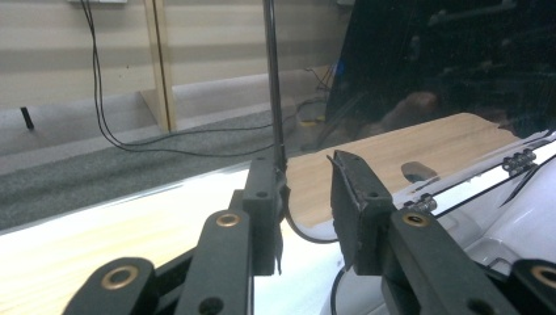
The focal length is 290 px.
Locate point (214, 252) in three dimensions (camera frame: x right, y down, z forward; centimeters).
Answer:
(-1.4, 2.0, 6.0)

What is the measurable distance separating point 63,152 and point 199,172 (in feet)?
1.914

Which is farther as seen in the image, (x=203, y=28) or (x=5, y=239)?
(x=203, y=28)

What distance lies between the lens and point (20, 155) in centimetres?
115.6

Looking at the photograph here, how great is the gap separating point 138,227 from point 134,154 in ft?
3.728

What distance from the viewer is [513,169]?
0.171m

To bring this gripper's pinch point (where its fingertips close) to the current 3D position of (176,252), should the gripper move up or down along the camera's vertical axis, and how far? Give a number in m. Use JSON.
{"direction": "down", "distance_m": 0.066}

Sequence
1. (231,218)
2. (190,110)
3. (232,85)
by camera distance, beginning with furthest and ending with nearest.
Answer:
(232,85), (190,110), (231,218)

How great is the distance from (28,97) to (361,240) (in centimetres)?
129.6

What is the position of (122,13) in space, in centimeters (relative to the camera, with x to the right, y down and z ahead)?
(-54.1, -50.0, 98.1)

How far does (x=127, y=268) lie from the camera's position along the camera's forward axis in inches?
2.33

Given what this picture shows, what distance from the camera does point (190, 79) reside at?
4.249ft

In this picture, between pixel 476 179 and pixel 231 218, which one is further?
pixel 476 179

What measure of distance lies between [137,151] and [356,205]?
134.9 cm

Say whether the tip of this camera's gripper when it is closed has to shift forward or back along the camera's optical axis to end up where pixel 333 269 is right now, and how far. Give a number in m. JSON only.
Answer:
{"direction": "forward", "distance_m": 0.092}

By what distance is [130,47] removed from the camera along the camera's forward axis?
41.75 inches

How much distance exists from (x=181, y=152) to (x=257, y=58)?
1.921 ft

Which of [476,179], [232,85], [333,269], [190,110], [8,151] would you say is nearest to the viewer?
[476,179]

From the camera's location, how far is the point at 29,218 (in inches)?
37.52

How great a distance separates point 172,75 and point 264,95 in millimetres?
694

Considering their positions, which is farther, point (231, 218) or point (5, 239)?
point (5, 239)

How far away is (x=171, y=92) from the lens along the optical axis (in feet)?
4.186

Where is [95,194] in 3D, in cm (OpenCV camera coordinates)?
(-68.5, 13.8, 105.6)

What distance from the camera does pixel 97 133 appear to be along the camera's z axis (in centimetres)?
131.8

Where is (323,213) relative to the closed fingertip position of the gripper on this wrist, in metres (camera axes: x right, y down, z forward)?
(0.010, 0.017, 0.012)

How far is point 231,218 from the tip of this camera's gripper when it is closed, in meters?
0.047

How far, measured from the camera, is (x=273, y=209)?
82 millimetres
